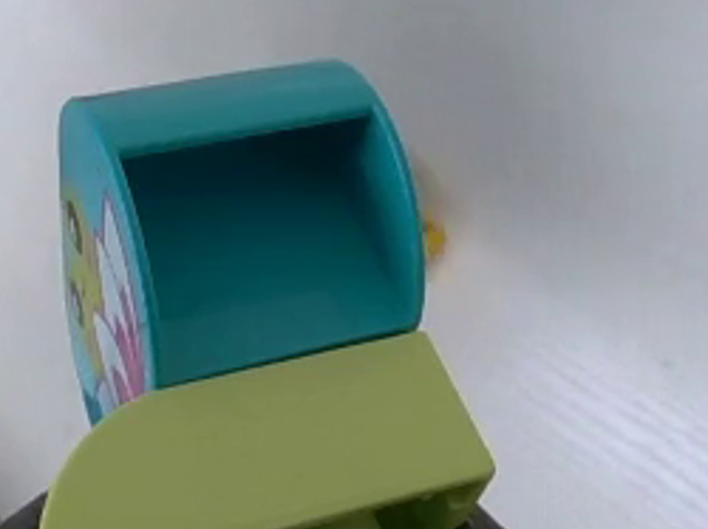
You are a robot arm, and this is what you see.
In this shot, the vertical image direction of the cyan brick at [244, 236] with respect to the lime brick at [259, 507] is up.
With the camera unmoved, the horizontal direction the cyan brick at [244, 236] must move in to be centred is right.
